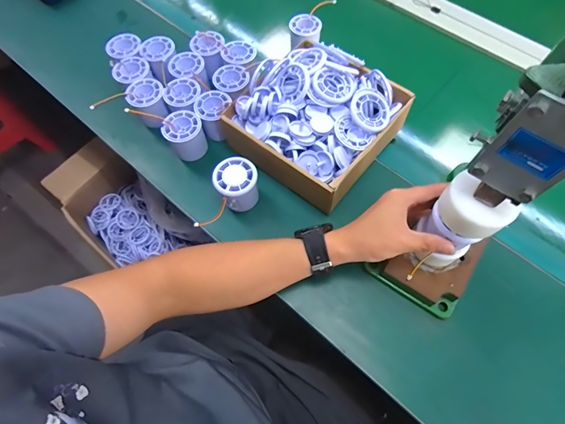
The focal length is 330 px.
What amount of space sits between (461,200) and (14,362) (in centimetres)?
36.1

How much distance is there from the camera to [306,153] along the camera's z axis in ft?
1.416

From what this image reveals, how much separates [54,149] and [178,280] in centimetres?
136.7

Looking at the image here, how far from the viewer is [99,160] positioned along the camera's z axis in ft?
3.067

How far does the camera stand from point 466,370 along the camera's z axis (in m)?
0.428

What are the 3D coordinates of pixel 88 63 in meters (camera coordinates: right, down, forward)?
(-0.503, -0.387, 0.882)

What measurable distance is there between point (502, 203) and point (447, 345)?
10.02 inches

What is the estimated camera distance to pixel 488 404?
401mm

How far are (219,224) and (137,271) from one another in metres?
0.140

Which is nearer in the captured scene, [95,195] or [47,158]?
[95,195]

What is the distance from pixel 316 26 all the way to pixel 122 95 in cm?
34.0

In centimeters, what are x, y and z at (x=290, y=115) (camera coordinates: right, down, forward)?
(1.1, -13.0, 44.6)

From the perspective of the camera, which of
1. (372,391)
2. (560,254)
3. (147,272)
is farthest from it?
(372,391)

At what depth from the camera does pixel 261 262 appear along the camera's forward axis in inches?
15.20

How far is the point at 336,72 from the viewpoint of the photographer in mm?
450

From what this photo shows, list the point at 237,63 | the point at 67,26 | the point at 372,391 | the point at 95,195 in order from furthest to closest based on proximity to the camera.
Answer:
the point at 95,195
the point at 67,26
the point at 372,391
the point at 237,63

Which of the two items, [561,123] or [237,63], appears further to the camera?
[237,63]

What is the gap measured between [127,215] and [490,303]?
0.845 m

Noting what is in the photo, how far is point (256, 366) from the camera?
1.815 feet

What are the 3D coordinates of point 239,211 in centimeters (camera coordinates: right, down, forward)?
(-6.0, 0.0, 46.7)

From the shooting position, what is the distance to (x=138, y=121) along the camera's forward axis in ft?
1.727

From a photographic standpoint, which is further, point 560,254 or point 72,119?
point 72,119

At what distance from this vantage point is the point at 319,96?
17.53 inches
